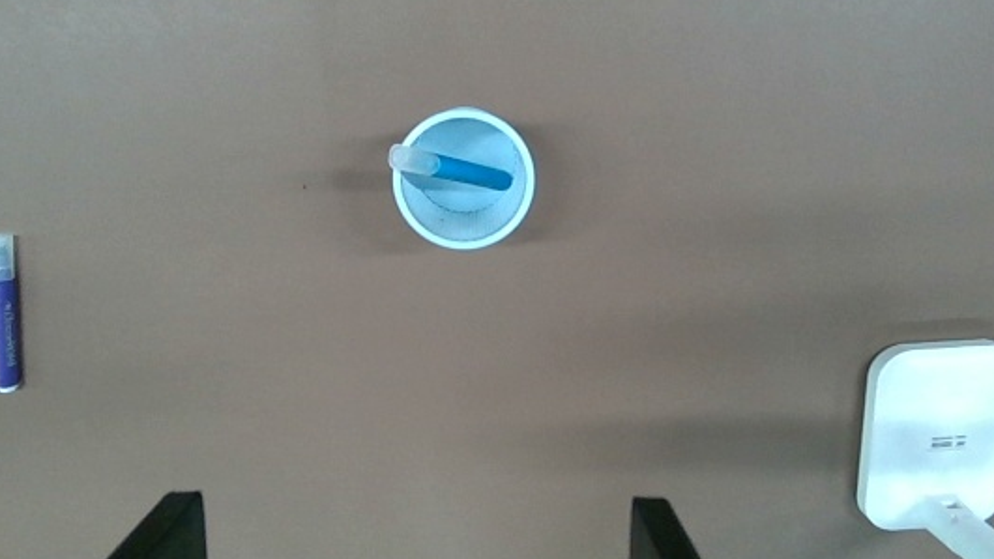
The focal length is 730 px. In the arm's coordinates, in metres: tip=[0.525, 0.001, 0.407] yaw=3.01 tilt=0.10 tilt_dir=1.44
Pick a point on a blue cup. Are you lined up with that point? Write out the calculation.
Blue cup: pixel (463, 215)
Going straight down, the gripper lands at: (451, 234)
Offset right in the picture ≈ 0.008 m
Offset up in the picture ≈ 0.001 m
Picture right, in the arm's axes = (cos(yaw), sin(yaw)) = (cos(3.01), sin(3.01)) = (-0.991, 0.131)
Picture up, in the arm's axes = (-sin(yaw), cos(yaw)) = (-0.131, -0.991)
Move = offset right * picture right + offset up * picture up = 0.008 * (-0.991, 0.131) + 0.001 * (-0.131, -0.991) = (-0.008, 0.000) m
Goal = tip + move = (0.525, 0.001) + (-0.008, 0.000) = (0.517, 0.001) m
Length of the move = sqrt((-0.008)^2 + 0.000^2) = 0.008 m
Lined up (within 0.02 m)? 0.008 < 0.02, so yes
